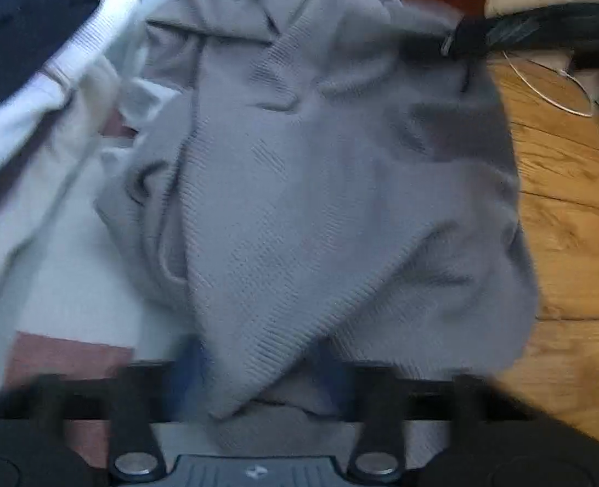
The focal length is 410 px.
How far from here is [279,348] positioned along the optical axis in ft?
0.455

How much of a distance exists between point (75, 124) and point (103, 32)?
70mm

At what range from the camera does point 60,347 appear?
17.5 cm

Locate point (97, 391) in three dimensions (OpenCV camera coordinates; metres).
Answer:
(-0.045, 0.033, 0.081)

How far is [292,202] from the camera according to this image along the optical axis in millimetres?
172

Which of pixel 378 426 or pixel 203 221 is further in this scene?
pixel 203 221

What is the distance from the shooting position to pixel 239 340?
0.141m

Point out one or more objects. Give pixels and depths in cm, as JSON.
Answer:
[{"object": "grey garment", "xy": [304, 173], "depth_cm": 18.3}]

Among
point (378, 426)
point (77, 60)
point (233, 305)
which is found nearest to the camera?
point (378, 426)

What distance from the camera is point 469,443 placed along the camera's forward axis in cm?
6.5

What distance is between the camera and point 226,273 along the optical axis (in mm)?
152

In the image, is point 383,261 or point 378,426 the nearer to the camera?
point 378,426

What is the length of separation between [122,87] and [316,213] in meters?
0.181

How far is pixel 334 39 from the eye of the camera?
25.0cm

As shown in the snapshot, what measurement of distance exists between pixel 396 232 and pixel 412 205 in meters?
0.019

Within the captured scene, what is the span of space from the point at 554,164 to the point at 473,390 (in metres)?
0.410

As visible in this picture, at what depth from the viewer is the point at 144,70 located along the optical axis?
11.04 inches

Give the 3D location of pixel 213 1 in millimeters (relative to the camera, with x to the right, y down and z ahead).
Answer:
(-60, -183, 267)
